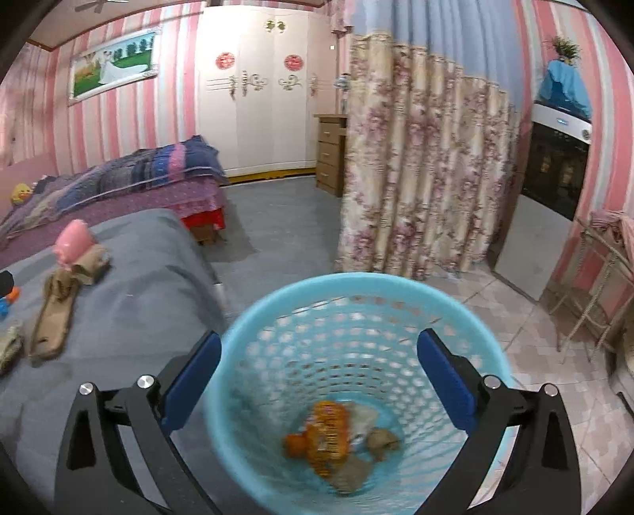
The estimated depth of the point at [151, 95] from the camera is 1.930 m.
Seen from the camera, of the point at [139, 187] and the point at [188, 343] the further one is the point at [139, 187].
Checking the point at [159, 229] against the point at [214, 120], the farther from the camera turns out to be the point at [214, 120].
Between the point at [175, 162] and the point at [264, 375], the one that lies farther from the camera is the point at [175, 162].
